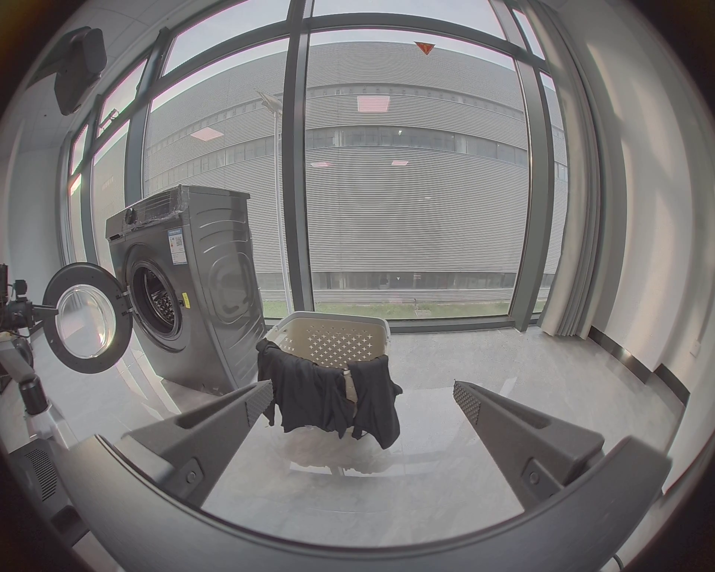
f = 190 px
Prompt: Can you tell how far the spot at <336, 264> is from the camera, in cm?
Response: 113.1 cm.

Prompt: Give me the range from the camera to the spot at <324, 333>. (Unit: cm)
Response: 72.7 cm or so.

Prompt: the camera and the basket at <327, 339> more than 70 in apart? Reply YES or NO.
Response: NO

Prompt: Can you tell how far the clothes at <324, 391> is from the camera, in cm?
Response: It's about 46.2 cm away.

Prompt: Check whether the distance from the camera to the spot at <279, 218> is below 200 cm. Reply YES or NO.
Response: YES

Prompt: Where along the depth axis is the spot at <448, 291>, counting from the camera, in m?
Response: Roughly 1.170 m from the viewpoint.

